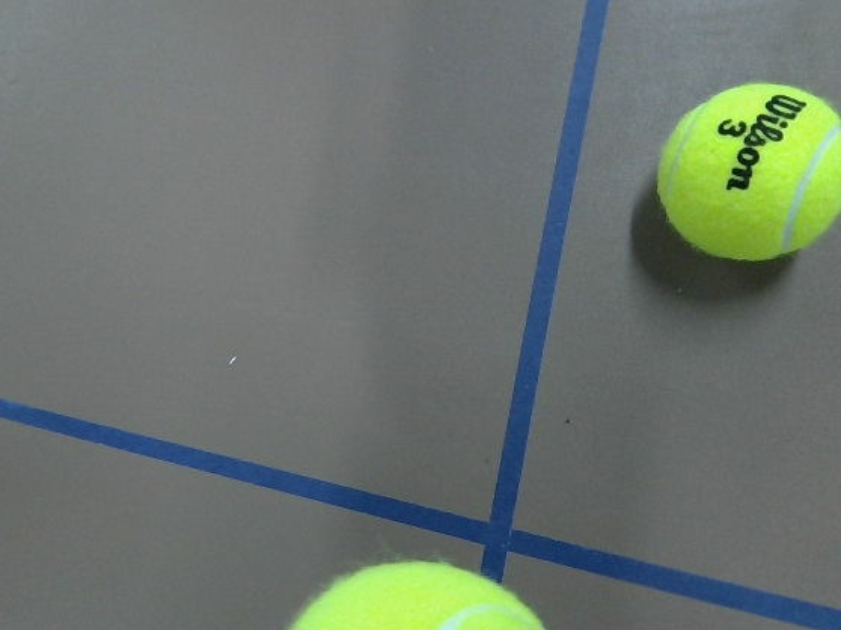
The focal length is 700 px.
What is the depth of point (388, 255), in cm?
34.5
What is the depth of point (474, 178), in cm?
33.9
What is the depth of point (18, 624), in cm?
36.9
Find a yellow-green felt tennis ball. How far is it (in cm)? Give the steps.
Pixel: (748, 177)
Edge pixels: (749, 85), (749, 259)
Apparent size = 259 - 85 = 174 px
Physical size: about 6.7 cm
Depth = focal length * physical size / apparent size = 700 * 6.7 / 174 = 27.0 cm
